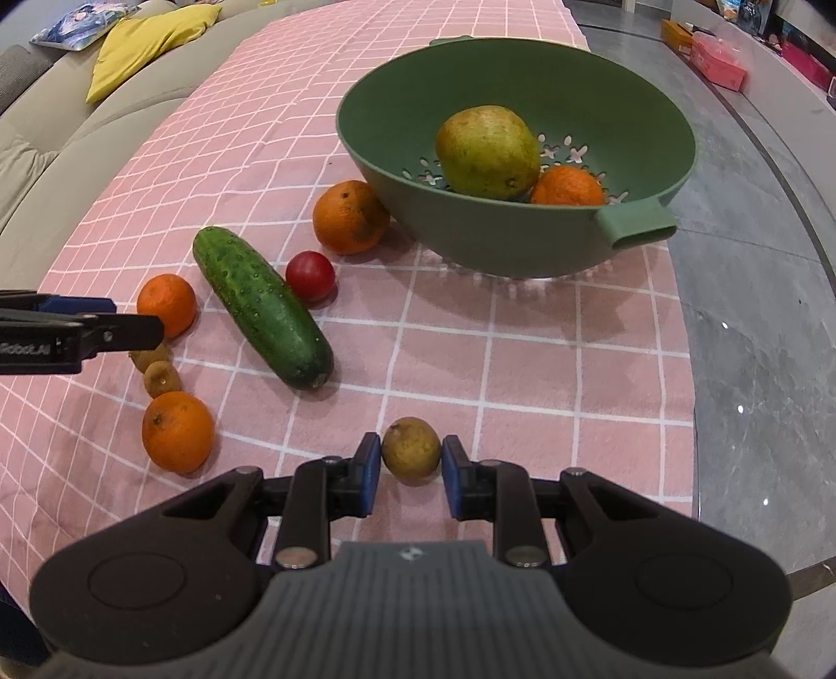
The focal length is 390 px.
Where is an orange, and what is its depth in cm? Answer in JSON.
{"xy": [349, 218], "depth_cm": 20.9}
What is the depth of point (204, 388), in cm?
21.4
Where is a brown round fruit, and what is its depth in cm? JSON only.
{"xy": [410, 451], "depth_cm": 13.6}
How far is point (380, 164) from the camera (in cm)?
21.9
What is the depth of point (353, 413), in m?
0.193
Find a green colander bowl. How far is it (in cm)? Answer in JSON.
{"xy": [593, 114], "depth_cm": 22.0}
